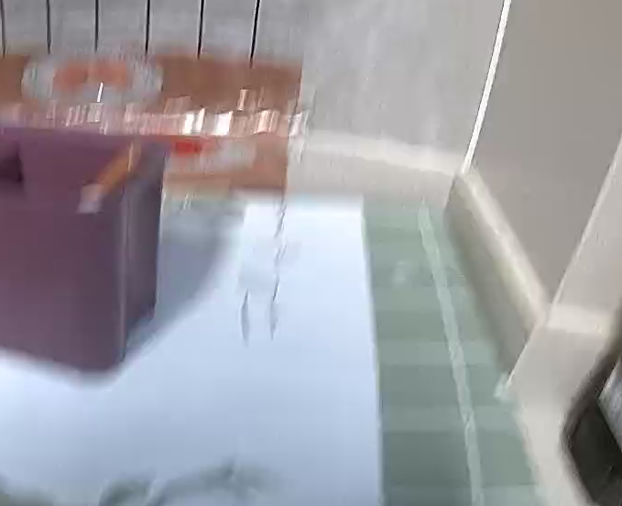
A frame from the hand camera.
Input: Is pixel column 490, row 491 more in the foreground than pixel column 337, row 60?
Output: Yep.
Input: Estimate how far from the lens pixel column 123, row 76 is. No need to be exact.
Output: 42 cm.
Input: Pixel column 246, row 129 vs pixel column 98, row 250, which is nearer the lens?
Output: Pixel column 98, row 250.
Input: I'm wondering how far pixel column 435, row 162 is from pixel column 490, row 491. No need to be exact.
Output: 29 cm.
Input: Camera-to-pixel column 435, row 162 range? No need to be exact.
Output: 47 cm.
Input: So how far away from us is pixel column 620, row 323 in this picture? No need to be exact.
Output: 31 cm.
